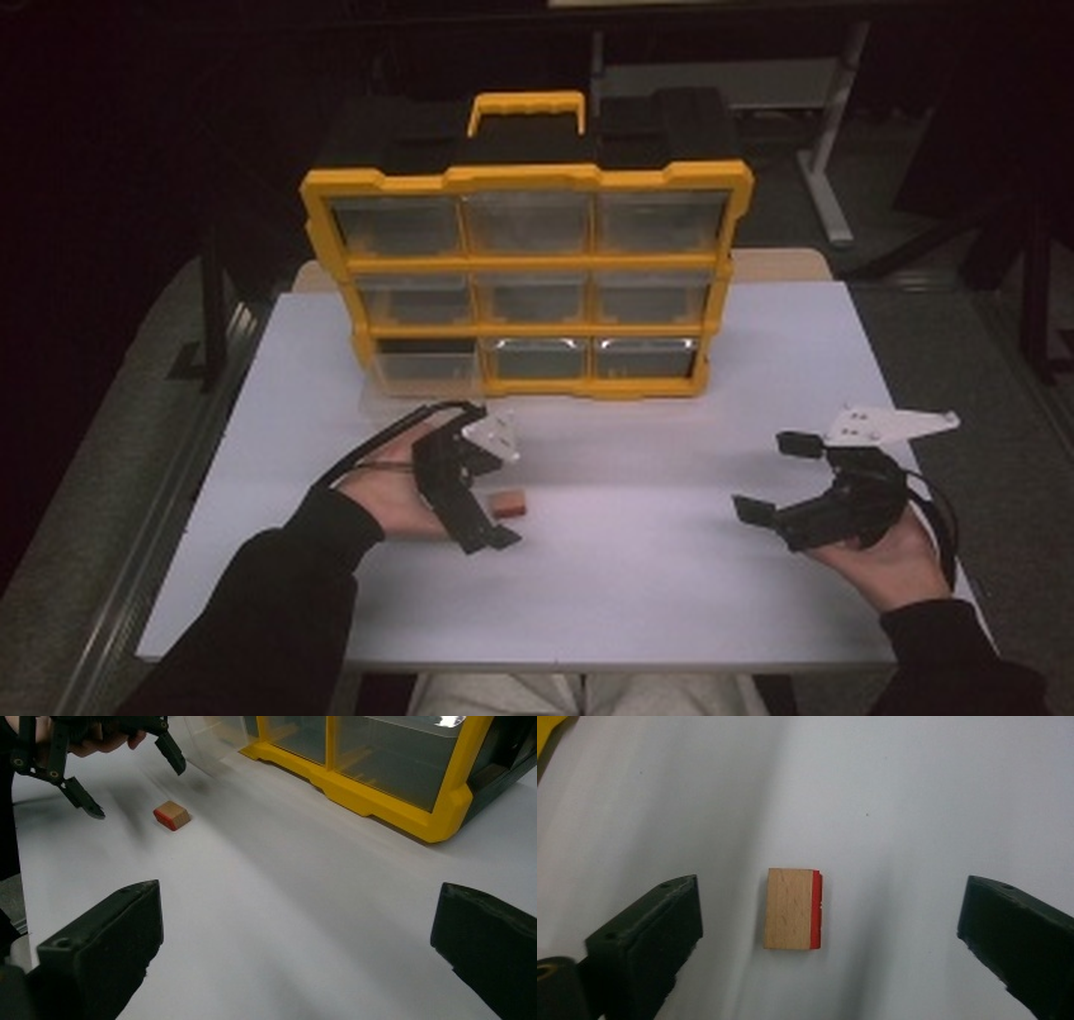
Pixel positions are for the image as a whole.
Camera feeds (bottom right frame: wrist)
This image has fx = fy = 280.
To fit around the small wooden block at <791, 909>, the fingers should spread 2.6 cm.
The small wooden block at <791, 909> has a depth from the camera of 12.3 cm.
